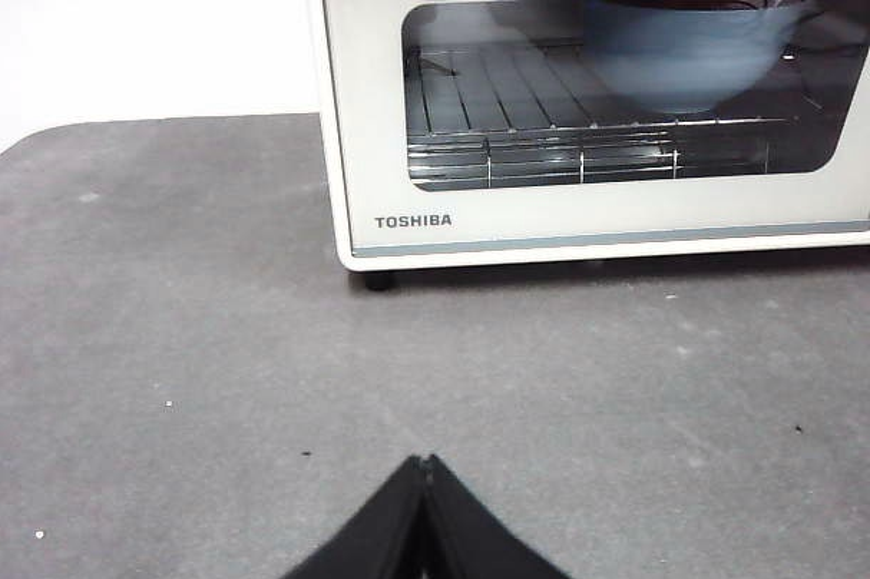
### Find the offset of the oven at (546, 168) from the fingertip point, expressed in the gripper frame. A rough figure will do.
right: 6cm / up: 4cm / forward: 25cm

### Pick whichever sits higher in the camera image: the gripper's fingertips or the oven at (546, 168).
the oven at (546, 168)

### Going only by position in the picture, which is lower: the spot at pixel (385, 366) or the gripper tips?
the gripper tips

